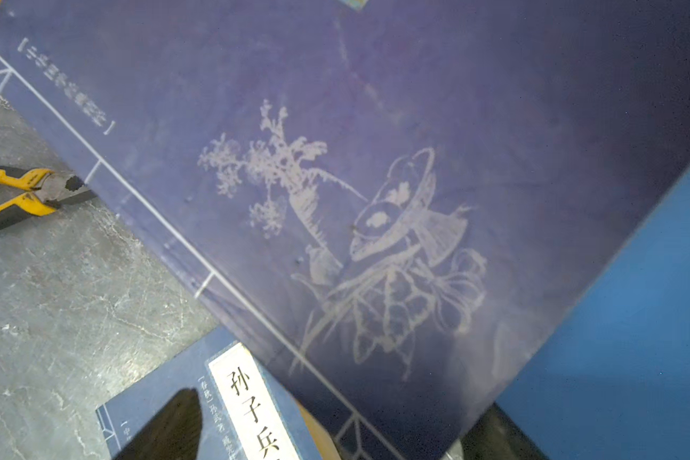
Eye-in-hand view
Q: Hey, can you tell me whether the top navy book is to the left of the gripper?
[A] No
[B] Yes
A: A
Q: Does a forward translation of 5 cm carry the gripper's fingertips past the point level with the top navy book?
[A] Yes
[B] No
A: A
